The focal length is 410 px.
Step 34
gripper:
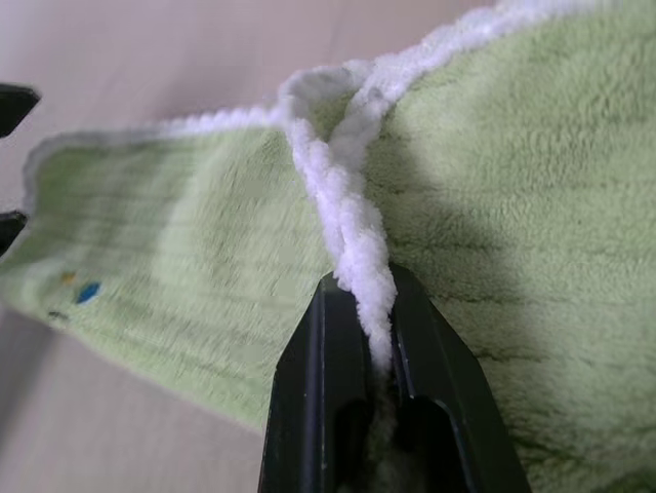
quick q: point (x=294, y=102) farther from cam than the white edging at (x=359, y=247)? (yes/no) yes
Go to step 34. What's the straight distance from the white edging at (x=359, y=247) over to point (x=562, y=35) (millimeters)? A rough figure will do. 63 mm
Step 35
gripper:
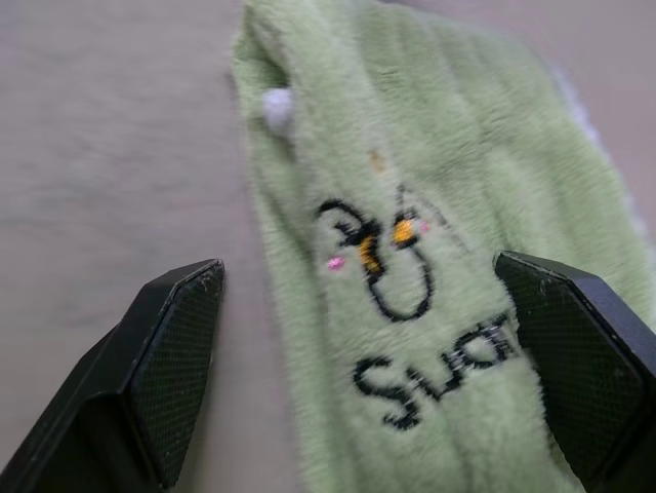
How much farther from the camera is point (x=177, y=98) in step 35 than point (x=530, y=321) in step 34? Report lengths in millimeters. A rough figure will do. 33 mm
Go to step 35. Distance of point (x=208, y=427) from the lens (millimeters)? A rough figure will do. 86 mm
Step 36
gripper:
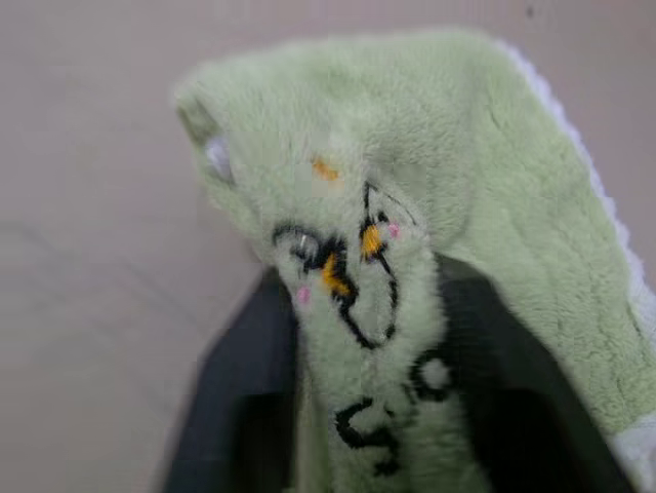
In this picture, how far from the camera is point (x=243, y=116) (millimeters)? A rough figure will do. 80 mm
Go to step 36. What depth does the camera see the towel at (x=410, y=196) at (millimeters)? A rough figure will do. 95 mm
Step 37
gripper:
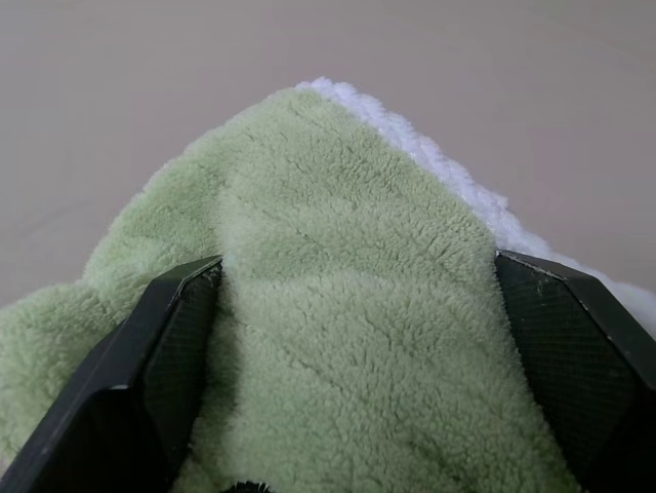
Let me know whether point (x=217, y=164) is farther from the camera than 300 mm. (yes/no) no
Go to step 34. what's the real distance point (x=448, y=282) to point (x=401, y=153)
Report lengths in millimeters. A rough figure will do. 35 mm
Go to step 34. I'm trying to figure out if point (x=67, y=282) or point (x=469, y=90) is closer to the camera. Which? point (x=469, y=90)
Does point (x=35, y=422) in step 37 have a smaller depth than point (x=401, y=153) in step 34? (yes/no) yes
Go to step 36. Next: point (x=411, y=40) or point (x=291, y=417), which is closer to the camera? point (x=291, y=417)
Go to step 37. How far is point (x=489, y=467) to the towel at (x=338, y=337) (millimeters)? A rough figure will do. 33 mm
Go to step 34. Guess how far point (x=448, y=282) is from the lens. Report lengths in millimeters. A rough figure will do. 86 mm
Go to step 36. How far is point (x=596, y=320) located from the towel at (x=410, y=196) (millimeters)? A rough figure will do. 53 mm
